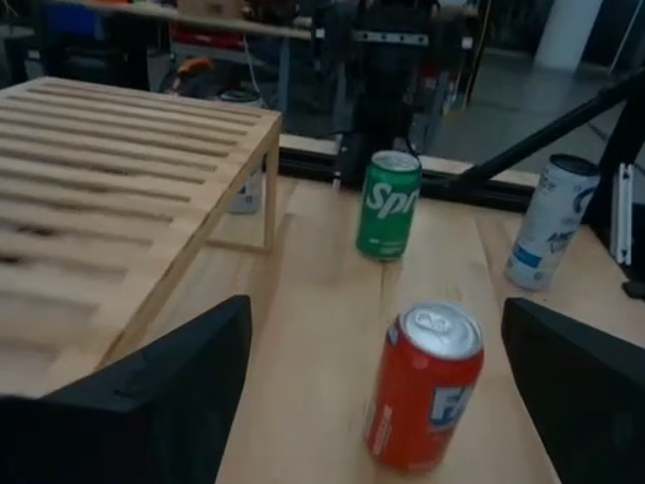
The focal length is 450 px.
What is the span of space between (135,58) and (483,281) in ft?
11.699

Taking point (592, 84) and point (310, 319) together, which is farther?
point (592, 84)

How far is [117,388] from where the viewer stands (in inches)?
2.45

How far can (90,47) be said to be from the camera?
3382mm

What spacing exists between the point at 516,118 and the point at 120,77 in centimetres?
326.5

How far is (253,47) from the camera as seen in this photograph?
11.766 feet

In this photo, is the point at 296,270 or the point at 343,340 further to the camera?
the point at 296,270

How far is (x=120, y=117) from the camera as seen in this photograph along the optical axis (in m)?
0.402

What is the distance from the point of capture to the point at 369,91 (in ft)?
2.012

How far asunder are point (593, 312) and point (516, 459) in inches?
9.89

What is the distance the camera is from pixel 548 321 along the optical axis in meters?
0.088

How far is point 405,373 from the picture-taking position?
0.272m

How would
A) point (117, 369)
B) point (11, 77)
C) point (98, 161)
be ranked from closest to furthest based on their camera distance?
point (117, 369) → point (98, 161) → point (11, 77)

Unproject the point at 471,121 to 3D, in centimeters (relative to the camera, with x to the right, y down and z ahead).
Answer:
(126.5, -102.2, 371.7)

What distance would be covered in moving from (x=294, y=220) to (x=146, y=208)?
1.131 ft

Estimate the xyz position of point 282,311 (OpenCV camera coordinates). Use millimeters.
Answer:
(-40, 71, 456)

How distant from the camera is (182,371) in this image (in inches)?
2.72

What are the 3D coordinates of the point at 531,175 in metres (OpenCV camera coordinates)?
(0.392, -0.125, 0.810)

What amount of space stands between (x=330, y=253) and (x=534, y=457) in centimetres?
30.7

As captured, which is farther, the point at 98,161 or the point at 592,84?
the point at 592,84

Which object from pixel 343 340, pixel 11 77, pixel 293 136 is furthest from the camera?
pixel 11 77

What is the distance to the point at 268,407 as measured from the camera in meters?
0.360

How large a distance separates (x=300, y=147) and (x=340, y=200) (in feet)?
0.611
